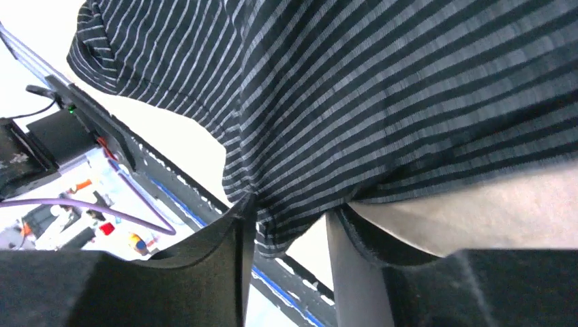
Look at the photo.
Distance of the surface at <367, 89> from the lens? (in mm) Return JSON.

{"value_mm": 91}

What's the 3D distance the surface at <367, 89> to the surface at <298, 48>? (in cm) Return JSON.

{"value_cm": 2.6}

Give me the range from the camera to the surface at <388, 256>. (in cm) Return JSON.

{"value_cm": 7.1}

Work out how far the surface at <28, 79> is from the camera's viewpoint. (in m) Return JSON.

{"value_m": 0.549}

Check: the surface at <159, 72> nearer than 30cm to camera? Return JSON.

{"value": true}

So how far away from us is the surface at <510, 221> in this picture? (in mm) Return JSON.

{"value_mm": 93}

